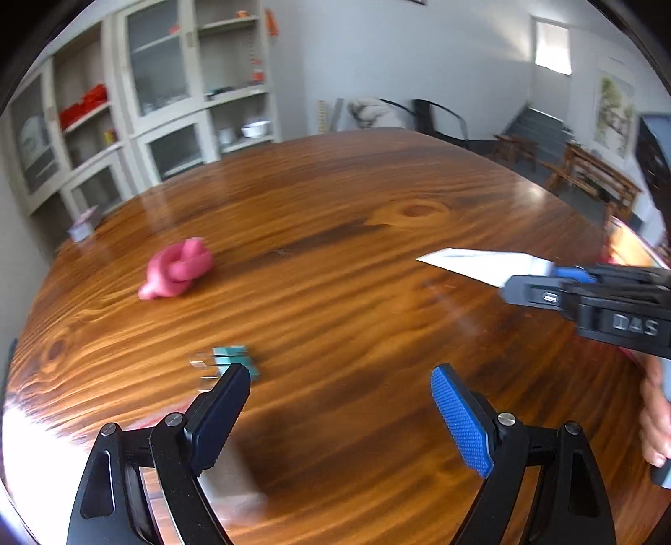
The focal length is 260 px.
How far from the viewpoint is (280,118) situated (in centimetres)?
135.5

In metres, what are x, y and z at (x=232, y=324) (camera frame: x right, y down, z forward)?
(-0.071, 0.021, 0.161)

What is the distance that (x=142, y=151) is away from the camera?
84.7 cm

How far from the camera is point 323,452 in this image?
106 mm

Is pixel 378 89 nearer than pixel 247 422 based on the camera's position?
No

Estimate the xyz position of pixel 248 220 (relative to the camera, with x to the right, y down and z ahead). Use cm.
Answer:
(-9.6, -7.7, 25.5)

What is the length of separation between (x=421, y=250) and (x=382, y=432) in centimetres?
14.6

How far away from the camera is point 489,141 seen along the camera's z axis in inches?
98.60

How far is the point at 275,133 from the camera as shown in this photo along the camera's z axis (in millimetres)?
1226

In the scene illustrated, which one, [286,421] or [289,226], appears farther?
[289,226]

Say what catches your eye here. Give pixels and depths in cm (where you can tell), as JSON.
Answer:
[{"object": "tube", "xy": [478, 262]}, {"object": "green binder clip", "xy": [235, 361]}, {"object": "pink knotted toy", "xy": [178, 268], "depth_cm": 17.1}]

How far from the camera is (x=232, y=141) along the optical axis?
1228mm

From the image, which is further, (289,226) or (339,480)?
(289,226)

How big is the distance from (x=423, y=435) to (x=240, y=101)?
5.227 ft

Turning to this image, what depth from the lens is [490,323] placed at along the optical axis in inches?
5.88

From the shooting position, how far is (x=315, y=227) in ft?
0.768

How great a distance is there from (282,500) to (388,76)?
230.0 cm

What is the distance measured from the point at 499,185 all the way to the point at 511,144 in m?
2.966
